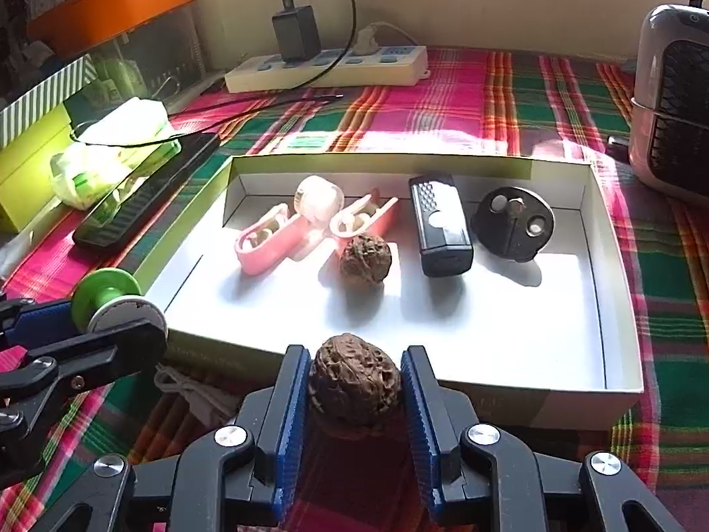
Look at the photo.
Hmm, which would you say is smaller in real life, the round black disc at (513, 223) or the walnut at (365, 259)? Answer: The walnut
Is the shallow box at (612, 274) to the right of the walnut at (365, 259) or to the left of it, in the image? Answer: Right
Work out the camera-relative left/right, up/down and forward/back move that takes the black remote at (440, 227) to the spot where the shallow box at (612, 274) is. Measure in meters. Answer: 0.075 m right; 0.023 m down; 0.046 m back
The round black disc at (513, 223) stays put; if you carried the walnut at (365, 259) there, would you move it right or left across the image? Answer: Right
